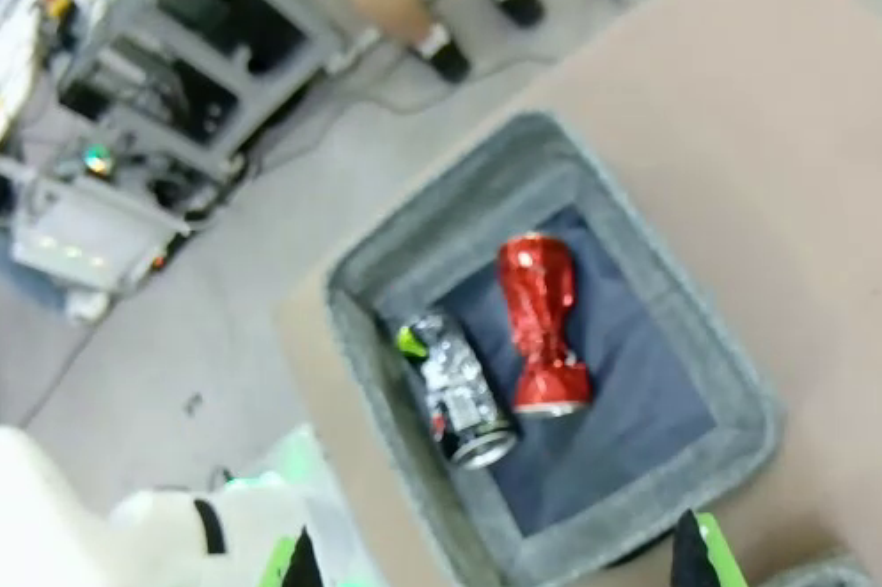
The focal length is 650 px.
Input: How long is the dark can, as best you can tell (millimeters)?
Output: 121 millimetres
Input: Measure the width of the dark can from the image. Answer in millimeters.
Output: 47 millimetres
